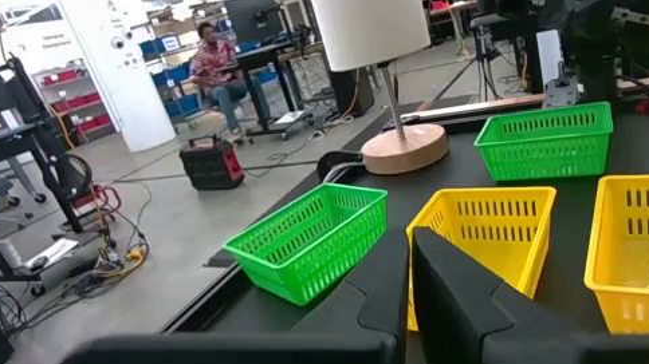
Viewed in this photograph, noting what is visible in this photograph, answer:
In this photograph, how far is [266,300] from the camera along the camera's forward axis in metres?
0.467

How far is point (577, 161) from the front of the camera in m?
0.504

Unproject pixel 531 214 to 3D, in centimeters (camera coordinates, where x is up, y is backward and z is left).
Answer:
(-3.3, -41.5, -20.7)

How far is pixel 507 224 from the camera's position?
1.415ft

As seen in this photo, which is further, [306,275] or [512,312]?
[306,275]

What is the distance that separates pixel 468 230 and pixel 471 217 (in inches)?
0.64

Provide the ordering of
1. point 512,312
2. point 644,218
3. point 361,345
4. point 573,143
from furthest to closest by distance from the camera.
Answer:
point 573,143, point 644,218, point 512,312, point 361,345

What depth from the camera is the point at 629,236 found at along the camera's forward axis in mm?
367

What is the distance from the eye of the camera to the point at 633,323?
262 millimetres

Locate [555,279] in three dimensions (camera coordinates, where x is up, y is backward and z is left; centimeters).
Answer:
(-8.5, -36.1, -20.2)

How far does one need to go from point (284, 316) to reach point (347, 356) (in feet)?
1.365

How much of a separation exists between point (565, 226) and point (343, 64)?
1.186 ft

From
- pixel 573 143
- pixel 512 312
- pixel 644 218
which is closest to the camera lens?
pixel 512 312

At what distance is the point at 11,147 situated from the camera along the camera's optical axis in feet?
10.002

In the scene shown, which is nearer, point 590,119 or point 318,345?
point 318,345

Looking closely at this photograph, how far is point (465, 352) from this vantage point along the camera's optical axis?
0.208 ft

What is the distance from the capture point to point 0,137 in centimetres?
295.8

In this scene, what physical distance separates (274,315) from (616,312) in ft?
0.975

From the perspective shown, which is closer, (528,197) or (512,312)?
(512,312)

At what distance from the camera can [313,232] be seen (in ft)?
1.907

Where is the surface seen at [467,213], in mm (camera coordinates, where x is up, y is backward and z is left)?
(-34, -453, -153)

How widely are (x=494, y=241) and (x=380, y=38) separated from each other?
12.29 inches

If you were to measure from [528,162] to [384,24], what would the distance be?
266 mm
